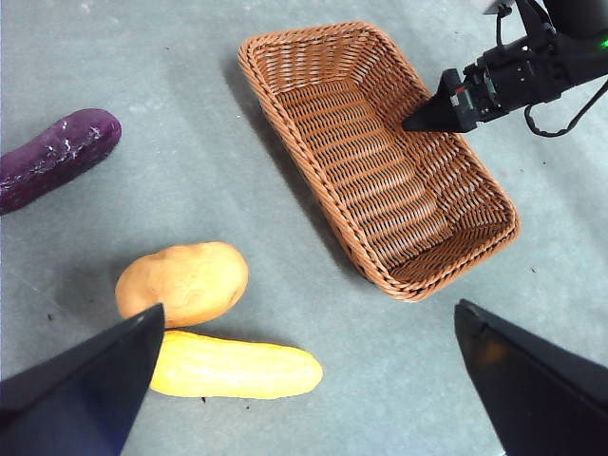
Cutting the print down the middle and keeping only the left piece, would you still have most of the potato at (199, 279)?
[a] yes [b] no
Answer: [a]
To get the potato out of the picture by the shortest sideways route, do I slide it right or left?
[a] right [b] left
Answer: [b]
Ranking the objects by how close they appear to the image's bottom edge, closest first, does the potato rank above the purple eggplant?
[a] no [b] yes
Answer: [b]
Sorting by position in the frame with the lowest in the image listed first, which of the purple eggplant or the potato comes first?
[a] the potato [b] the purple eggplant
Answer: [a]
